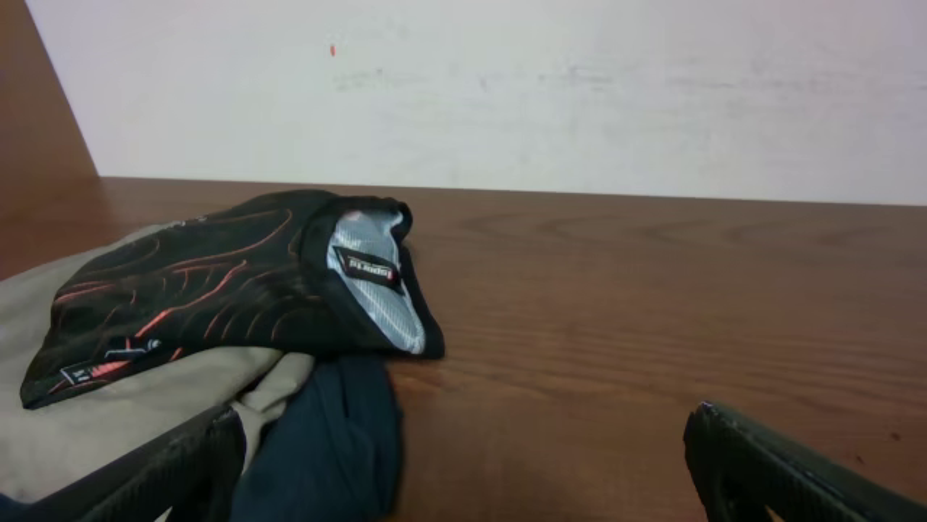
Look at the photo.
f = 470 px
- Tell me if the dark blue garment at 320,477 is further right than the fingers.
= nope
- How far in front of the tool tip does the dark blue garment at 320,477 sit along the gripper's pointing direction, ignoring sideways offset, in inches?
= 3.4
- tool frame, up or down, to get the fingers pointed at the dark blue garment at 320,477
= down
